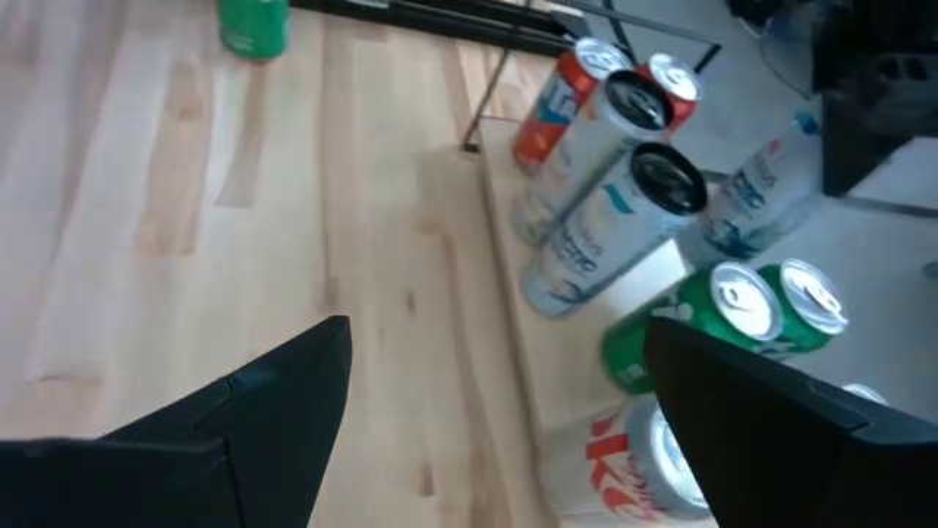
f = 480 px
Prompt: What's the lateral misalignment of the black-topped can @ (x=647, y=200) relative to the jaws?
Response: 3.6 in to the right

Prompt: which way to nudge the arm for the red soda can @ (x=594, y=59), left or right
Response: Right

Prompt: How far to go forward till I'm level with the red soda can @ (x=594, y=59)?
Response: 12.7 in

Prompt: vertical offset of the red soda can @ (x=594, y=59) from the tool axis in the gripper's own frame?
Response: 2.9 in up

